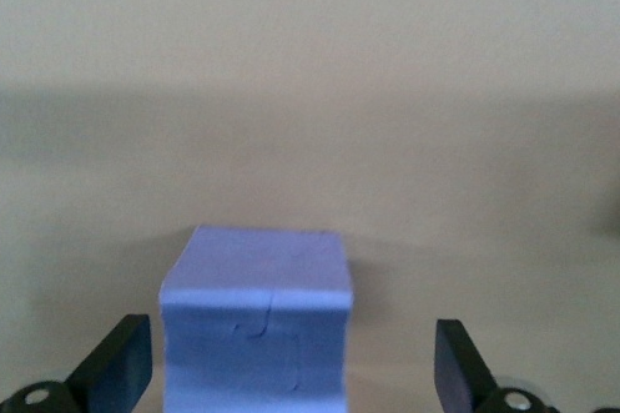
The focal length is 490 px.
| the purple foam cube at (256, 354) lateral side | left |
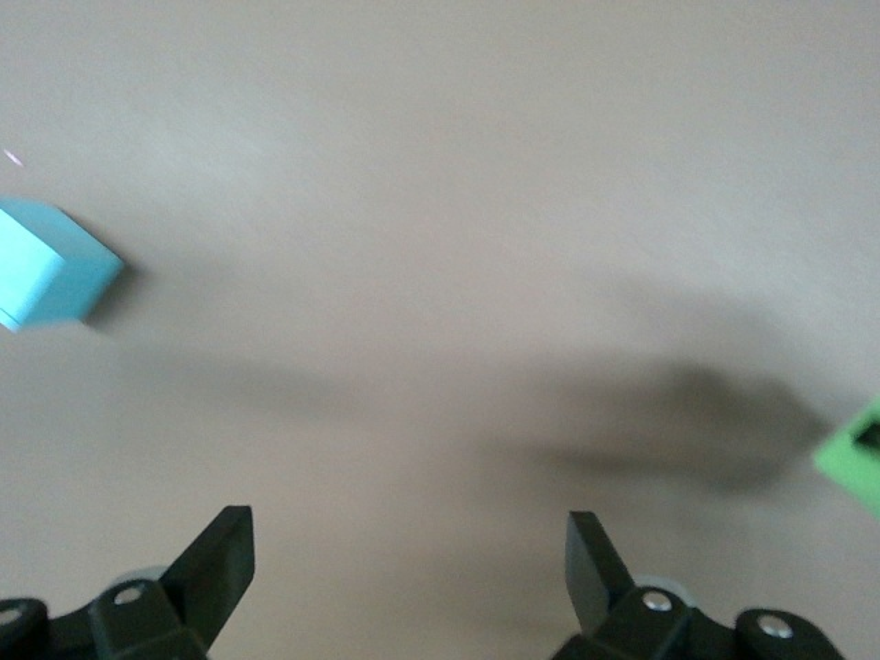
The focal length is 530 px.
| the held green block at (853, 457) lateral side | right |
